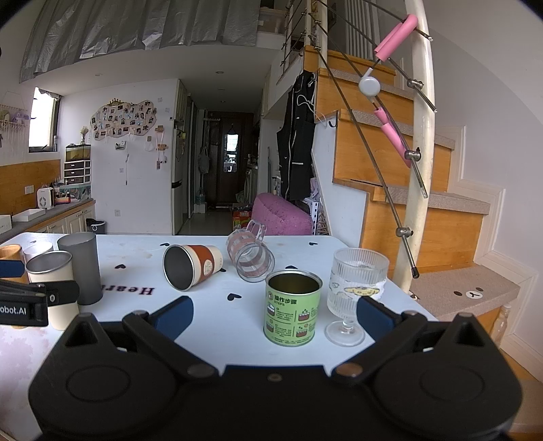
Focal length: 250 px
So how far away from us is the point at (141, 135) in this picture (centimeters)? 250.7
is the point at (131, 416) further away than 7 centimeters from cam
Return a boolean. false
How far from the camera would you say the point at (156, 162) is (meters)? 2.646
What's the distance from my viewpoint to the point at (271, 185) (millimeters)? 2774
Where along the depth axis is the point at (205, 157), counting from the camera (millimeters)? 4375
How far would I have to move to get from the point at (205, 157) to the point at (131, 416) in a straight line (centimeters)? 476.0
